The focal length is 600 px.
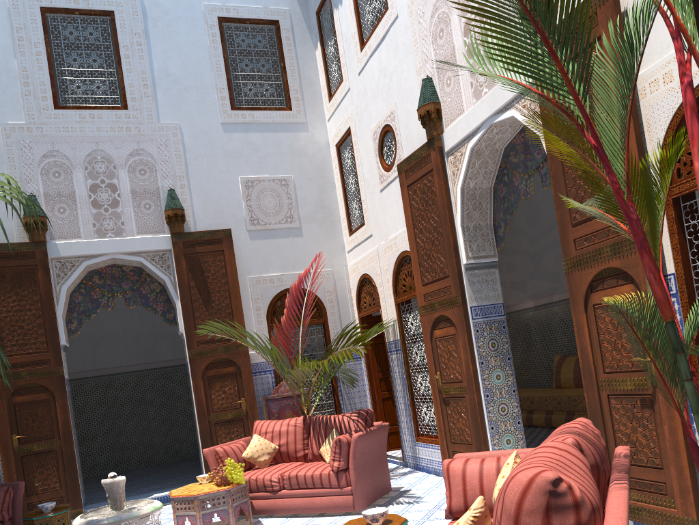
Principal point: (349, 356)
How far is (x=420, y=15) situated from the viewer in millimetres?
4300

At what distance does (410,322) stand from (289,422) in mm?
1350

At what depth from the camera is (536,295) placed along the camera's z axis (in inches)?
280

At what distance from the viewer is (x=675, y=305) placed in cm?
262

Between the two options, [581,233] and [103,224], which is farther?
[103,224]

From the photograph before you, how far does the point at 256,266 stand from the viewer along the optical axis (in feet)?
19.8

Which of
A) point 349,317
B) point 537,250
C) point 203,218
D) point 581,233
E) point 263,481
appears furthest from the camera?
point 537,250

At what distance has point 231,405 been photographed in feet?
19.0

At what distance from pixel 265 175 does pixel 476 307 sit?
3.02 meters

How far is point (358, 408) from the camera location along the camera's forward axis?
6288mm

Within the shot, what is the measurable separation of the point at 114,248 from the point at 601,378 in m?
4.47

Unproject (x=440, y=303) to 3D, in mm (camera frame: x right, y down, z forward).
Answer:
(671, -397, 4405)

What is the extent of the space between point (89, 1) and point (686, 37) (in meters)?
5.95

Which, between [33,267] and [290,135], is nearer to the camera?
[33,267]

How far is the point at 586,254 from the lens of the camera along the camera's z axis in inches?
118

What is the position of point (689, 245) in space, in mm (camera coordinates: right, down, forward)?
(1472, -481, 2586)

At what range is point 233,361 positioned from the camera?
5.79 metres

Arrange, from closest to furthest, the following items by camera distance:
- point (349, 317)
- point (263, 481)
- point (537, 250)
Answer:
point (263, 481)
point (349, 317)
point (537, 250)

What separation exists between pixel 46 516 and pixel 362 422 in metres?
2.29

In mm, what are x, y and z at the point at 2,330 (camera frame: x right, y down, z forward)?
(-2997, -229, 5162)

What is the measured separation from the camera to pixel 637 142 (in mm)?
2621

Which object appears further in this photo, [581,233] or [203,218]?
[203,218]

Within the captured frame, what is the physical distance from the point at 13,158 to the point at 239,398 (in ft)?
9.72
